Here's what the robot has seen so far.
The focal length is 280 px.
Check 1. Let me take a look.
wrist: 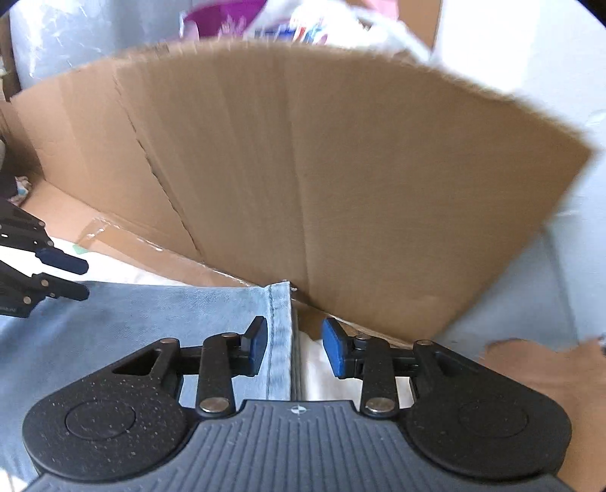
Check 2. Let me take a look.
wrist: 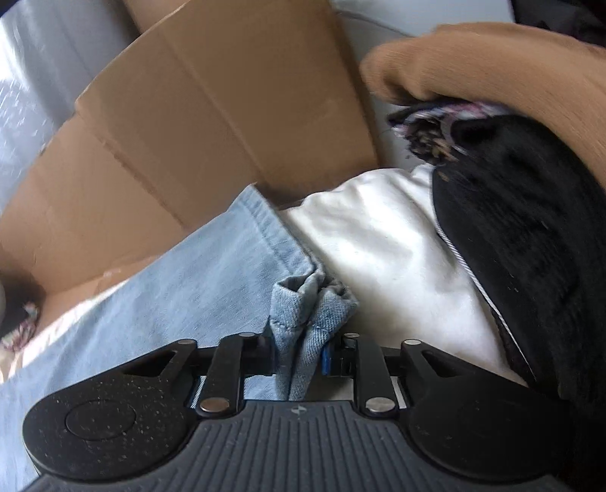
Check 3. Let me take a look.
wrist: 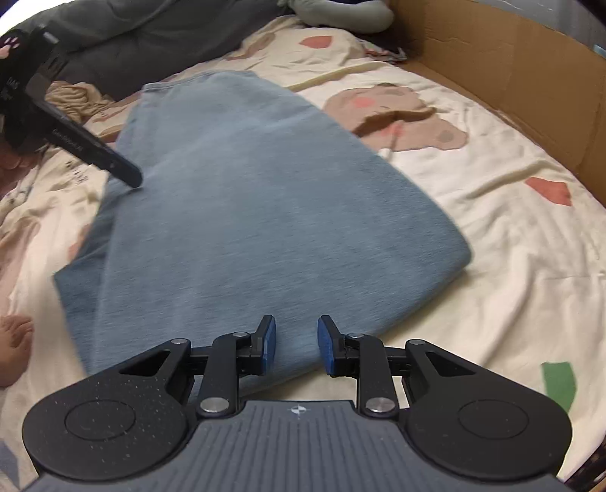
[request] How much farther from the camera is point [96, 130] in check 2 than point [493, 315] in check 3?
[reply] 0.05 m.
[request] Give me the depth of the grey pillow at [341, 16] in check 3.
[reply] ~0.49 m.
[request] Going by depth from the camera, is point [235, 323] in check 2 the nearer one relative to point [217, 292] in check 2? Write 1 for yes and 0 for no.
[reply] 1
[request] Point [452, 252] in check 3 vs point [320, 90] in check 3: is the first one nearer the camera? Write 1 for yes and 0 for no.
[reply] 1
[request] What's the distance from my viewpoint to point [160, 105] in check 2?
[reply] ~0.20 m.
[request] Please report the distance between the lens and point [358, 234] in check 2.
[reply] ~0.19 m.
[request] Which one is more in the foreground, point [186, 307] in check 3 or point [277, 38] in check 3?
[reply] Point [186, 307] in check 3.
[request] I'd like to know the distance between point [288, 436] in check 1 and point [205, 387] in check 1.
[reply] ~0.03 m.
